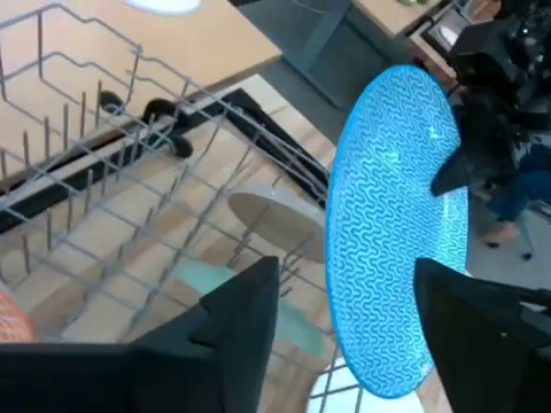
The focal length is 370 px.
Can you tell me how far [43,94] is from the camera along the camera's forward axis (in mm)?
610

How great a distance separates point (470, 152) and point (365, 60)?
2.928 metres

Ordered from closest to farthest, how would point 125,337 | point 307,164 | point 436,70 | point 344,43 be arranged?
point 125,337 < point 307,164 < point 436,70 < point 344,43

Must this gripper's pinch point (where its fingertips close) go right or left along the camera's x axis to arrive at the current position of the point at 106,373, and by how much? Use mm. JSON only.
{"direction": "left", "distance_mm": 37}

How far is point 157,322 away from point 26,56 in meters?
0.488

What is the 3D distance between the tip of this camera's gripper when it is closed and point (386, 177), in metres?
0.148

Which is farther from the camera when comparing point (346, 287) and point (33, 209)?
point (33, 209)

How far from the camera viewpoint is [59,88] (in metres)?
0.610

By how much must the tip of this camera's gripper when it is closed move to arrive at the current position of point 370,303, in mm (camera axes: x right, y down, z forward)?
(36, 38, 109)

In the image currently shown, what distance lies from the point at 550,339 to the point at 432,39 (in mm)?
2160

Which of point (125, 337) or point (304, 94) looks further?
point (304, 94)

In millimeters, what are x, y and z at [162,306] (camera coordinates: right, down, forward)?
(-150, 135, 514)

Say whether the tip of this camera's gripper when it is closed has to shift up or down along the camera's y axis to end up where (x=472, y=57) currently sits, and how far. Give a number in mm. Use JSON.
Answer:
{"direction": "up", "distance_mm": 143}

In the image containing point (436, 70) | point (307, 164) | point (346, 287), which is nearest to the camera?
point (346, 287)

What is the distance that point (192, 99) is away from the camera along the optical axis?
778 millimetres

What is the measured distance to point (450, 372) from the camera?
0.263ft

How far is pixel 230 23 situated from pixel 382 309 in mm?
945

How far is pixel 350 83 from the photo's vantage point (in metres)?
2.638

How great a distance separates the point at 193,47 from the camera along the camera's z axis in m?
0.861

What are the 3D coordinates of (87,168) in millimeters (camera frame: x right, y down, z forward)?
(-271, -56, 569)

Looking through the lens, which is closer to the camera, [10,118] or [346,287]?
[346,287]

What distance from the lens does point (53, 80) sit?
0.633 metres

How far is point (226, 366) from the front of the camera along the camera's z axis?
2.45 inches

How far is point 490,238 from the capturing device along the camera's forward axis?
2.388m

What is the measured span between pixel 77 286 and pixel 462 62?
1.631 feet

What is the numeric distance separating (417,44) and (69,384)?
6.994 ft

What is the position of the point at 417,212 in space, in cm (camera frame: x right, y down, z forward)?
(10.8, 0.5, 27.3)
